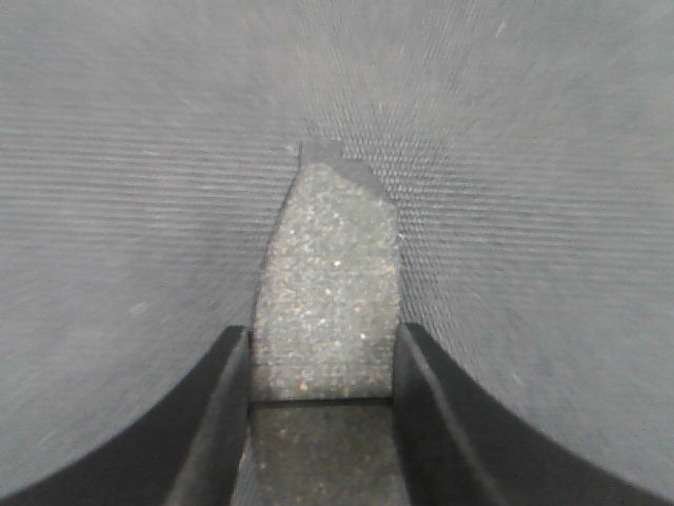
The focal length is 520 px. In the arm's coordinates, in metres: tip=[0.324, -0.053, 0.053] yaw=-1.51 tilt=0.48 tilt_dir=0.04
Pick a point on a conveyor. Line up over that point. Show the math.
Conveyor: at (127, 211)
Going straight down, the gripper lands at: (325, 359)
Error right in the picture ≈ -0.062 m
Error up in the picture ≈ 0.040 m
Picture right, in the arm's axes = (cos(yaw), sin(yaw)) = (cos(-1.51), sin(-1.51)) = (0.061, -0.998)
Picture up, in the arm's axes = (-sin(yaw), cos(yaw)) = (0.998, 0.061)
Move = error right × picture right + error up × picture up = -0.062 × (0.061, -0.998) + 0.040 × (0.998, 0.061) = (0.036, 0.064) m
New position = tip + move = (0.324, -0.053) + (0.036, 0.064) = (0.360, 0.011) m
Length of the move = √(0.036² + 0.064²) = 0.073 m
Already lined up (within 0.02 m)? 0.073 ≥ 0.02, so no
